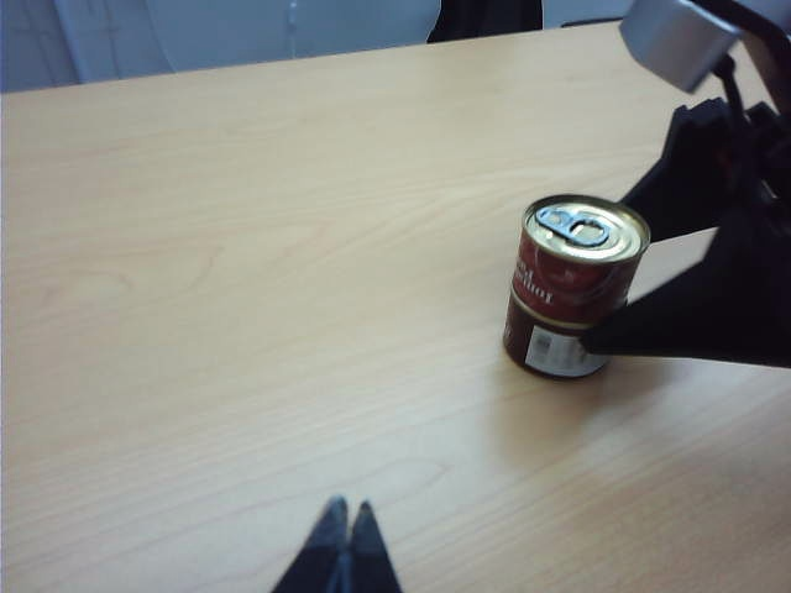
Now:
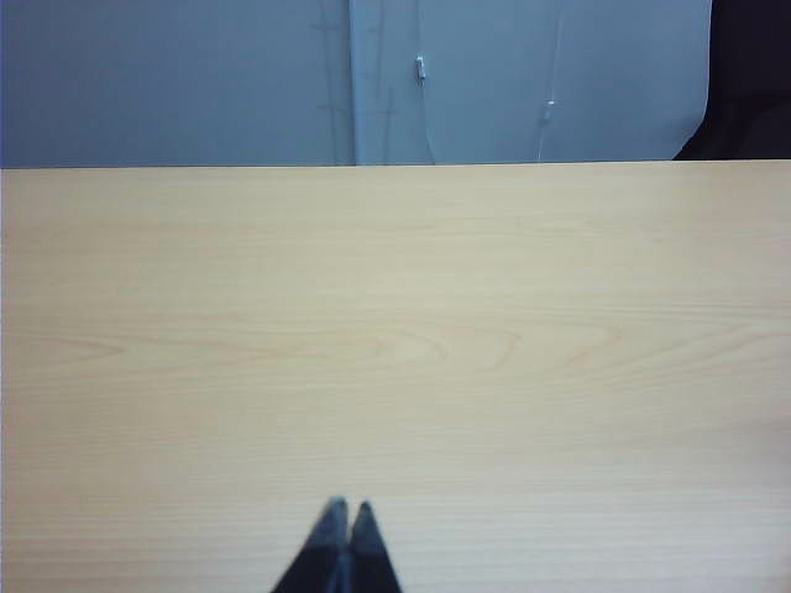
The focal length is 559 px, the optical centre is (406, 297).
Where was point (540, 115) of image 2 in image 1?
[286, 20]
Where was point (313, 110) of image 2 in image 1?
[12, 36]
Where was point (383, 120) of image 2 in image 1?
[105, 38]
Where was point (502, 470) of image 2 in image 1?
[192, 391]
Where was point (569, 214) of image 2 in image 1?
[282, 113]
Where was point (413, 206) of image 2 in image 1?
[103, 126]
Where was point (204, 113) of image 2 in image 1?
out of view
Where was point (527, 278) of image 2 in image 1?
[233, 186]
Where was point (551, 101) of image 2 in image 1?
[293, 3]
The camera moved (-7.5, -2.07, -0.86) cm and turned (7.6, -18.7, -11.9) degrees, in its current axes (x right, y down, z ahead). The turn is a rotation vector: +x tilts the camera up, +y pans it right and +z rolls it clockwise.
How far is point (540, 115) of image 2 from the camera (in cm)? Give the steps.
In image 1: (286, 20)
Lens distortion: small
Without the rotation = (286, 20) rotated by (-7.6, 18.7, 11.9) degrees = (520, 108)
Disparity in x = 520 - 540 = -20 px
Pixels from centre = 520 - 406 = 114 px
Depth = (focal length × move right - pixels from centre × move ahead) / disparity = (559 × (-7.5) - 114 × (-0.86)) / (-20) = (-4192.5 - (-98.04)) / (-20) = -4094.46 / (-20) = 204.7 cm
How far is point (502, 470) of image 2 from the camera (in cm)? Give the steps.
In image 1: (192, 391)
Lens distortion: small
Without the rotation = (192, 391) rotated by (-7.6, 18.7, 11.9) degrees = (359, 434)
Disparity in x = 359 - 502 = -143 px
Pixels from centre = 359 - 406 = -47 px
Depth = (focal length × move right - pixels from centre × move ahead) / disparity = (559 × (-7.5) - (-47) × (-0.86)) / (-143) = (-4192.5 - 40.42) / (-143) = -4232.92 / (-143) = 29.6 cm
